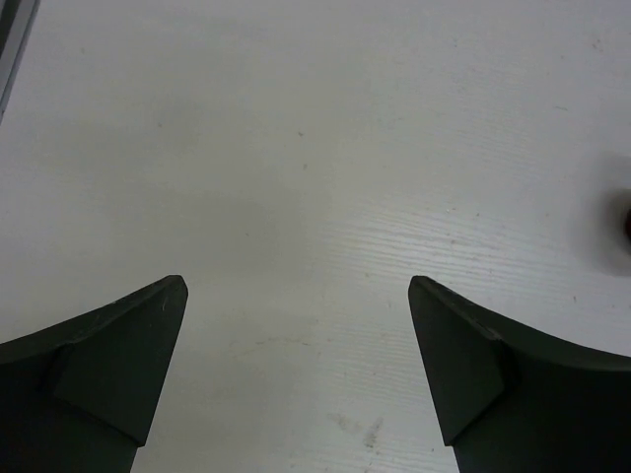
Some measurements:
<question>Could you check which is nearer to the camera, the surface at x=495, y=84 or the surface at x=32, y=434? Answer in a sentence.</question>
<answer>Looking at the surface at x=495, y=84 and the surface at x=32, y=434, what sits nearer the lens is the surface at x=32, y=434.</answer>
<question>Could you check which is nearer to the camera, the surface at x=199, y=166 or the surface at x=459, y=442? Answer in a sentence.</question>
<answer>Looking at the surface at x=199, y=166 and the surface at x=459, y=442, what sits nearer the lens is the surface at x=459, y=442.</answer>
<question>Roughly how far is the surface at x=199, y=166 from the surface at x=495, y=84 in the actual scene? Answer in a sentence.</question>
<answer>In the real scene, the surface at x=199, y=166 and the surface at x=495, y=84 are separated by 9.1 inches, point to point.</answer>
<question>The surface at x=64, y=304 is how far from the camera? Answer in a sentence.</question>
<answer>The estimated depth of the surface at x=64, y=304 from the camera is 9.4 inches.</answer>
